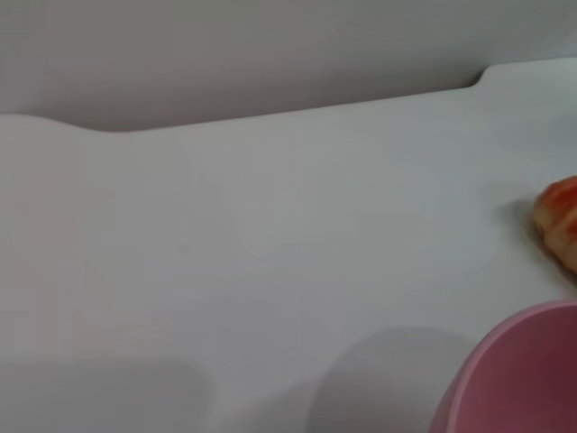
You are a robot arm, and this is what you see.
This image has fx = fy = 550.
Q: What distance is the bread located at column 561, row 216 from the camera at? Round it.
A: 35 cm
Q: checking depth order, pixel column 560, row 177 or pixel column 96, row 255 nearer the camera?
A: Pixel column 96, row 255
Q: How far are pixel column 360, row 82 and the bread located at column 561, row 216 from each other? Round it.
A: 18 cm
